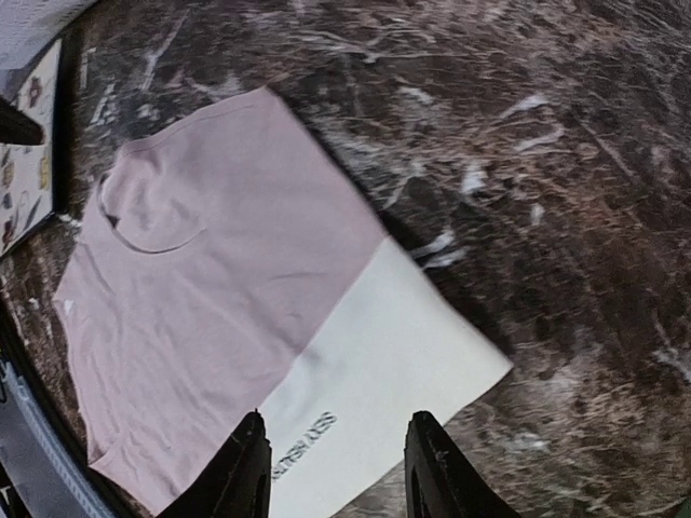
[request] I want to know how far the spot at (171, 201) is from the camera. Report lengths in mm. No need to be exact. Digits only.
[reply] 215
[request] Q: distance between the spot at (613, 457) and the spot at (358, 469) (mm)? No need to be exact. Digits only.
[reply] 128
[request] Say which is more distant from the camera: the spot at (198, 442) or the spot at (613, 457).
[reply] spot at (198, 442)
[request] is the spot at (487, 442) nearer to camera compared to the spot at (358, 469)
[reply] Yes
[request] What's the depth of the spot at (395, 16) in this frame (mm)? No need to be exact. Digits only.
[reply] 156
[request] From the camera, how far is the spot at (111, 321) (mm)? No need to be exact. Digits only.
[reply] 247
